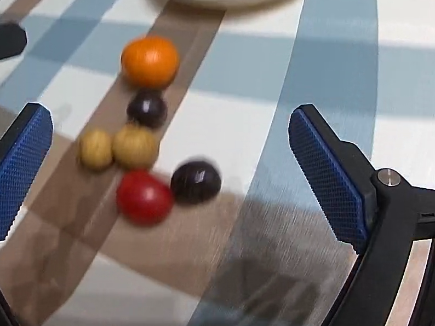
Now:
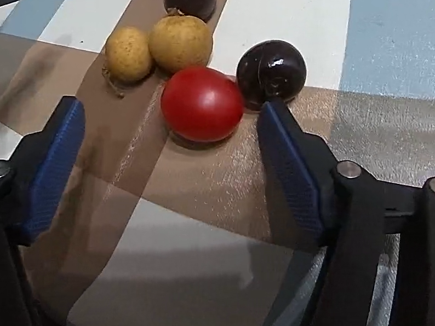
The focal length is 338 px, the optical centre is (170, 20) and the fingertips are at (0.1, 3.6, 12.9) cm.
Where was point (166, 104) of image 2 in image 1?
[119, 194]
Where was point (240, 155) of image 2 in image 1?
[169, 233]
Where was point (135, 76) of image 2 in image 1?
[99, 167]
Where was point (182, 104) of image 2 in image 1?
[129, 197]
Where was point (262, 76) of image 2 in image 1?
[187, 187]
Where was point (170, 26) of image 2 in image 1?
[127, 135]
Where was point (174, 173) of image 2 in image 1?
[122, 240]
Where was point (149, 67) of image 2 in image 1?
[110, 162]
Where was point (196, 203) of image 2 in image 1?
[137, 262]
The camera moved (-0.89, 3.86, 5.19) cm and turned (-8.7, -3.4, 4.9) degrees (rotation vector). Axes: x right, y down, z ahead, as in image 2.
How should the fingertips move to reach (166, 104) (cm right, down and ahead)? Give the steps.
Match in image 1: (119, 194)
Lens distortion: too large to triangulate
Depth by eye ≈ 12.5 cm
Right of the camera = (x - centre x) * depth / focal length = (166 - 170) * 12.5 / 338 = -0.1 cm
Down from the camera = (y - centre y) * depth / focal length = (104 - 20) * 12.5 / 338 = 3.1 cm
Offset = (right, down, depth) - fingertips = (-0.1, 3.1, 12.5) - (0.1, 3.6, 12.9) = (-0.2, -0.5, -0.4) cm
If I closed now, would that point be between the fingertips? yes
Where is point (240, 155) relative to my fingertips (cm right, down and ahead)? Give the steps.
Match in image 1: (169, 233)
Lens distortion: significant, but it mostly cancels in the depth
Without the rotation = (169, 233) rotated by (8.7, 3.4, -4.9) degrees = (203, 166)
Parallax in x = 203 - 240 = -37 px
Pixels from centre = 203 - 170 = 33 px
Depth = (focal length * move right - pixels from centre * move ahead) / parallax = (338 * (-0.89) - 33 * 5.19) / (-37) = (-300.82 - 171.27) / (-37) = -472.09 / (-37) = 12.8 cm
Right of the camera ≈ 2.9 cm
Down from the camera ≈ 5.5 cm
Offset = (right, down, depth) - fingertips = (2.9, 5.5, 12.8) - (0.1, 3.6, 12.9) = (2.8, 1.9, -0.1) cm
If I closed now, would that point be between the fingertips? maybe
